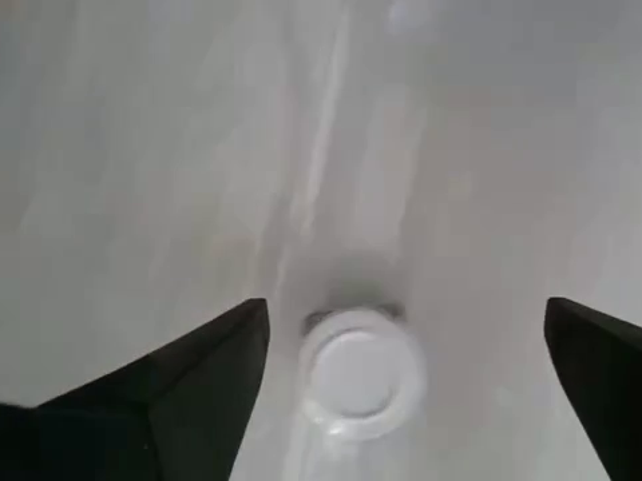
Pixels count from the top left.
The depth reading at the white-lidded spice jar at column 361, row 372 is 5.9 inches.
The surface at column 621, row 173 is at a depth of 9.8 inches.
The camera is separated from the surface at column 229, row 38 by 11.0 inches.
